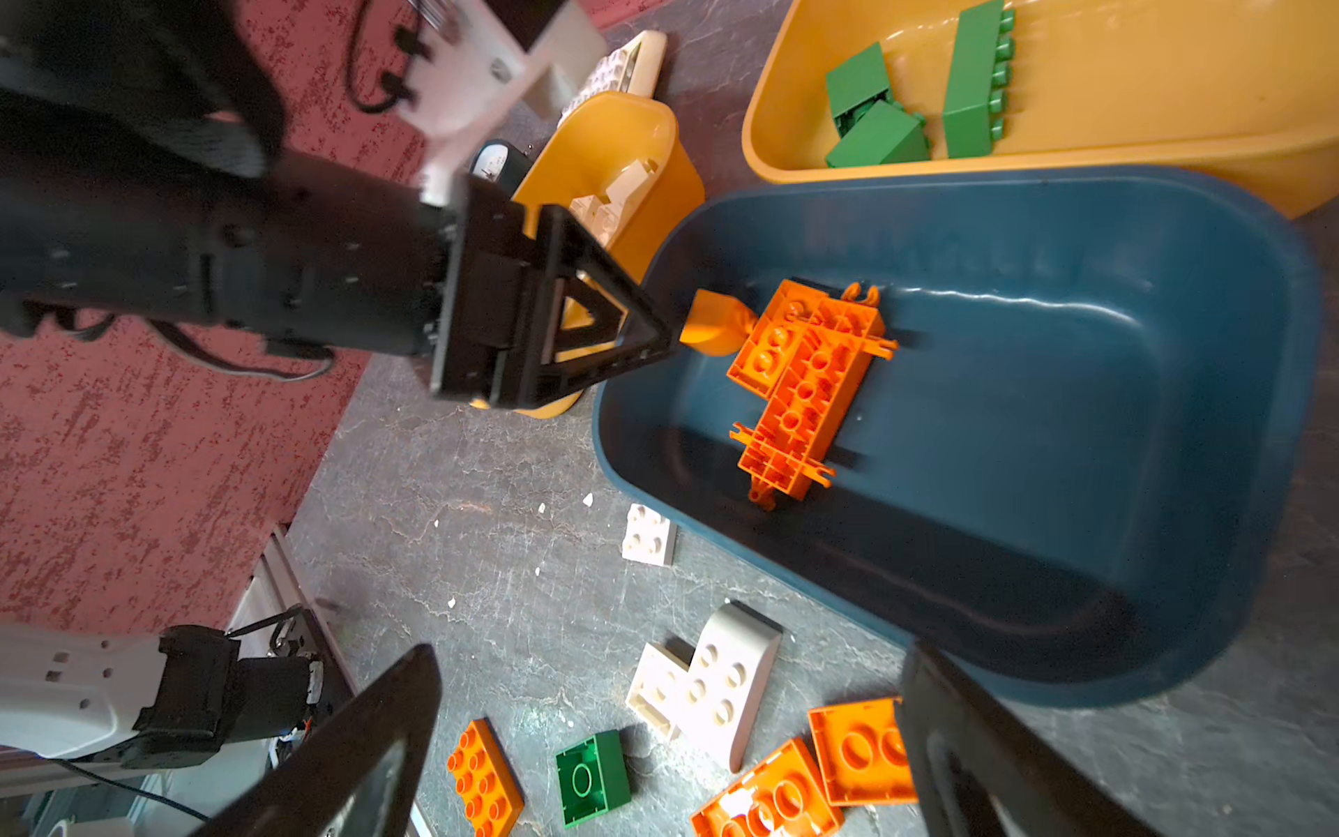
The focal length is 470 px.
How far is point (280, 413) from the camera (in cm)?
64.8
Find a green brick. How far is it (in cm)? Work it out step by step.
Position in the image: (592, 779)
Edge pixels: (558, 785), (627, 771)
Size in the image = sqrt((627 - 558)^2 + (785 - 771)^2) = 70 px
Real size: about 3.9 cm
Distance from the camera = focal length * real size / size in the image = 470 * 3.9 / 70 = 26.2 cm
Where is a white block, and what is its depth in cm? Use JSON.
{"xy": [707, 680], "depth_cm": 22.8}
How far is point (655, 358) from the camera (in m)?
0.21
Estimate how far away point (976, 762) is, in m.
0.07
